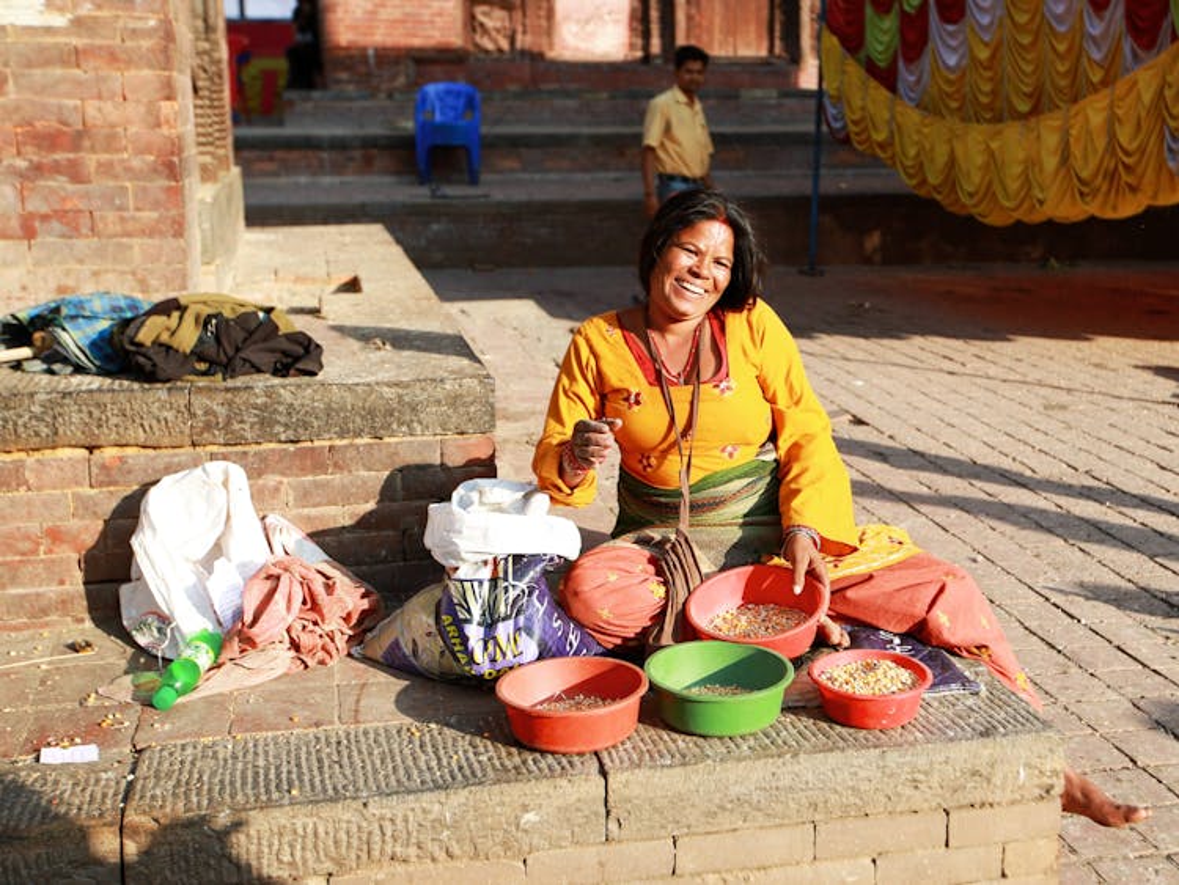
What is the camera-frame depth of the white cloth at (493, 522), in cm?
335.5
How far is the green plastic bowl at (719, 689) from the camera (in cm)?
309.2
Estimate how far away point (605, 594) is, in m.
3.387
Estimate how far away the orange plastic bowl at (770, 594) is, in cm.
341.6
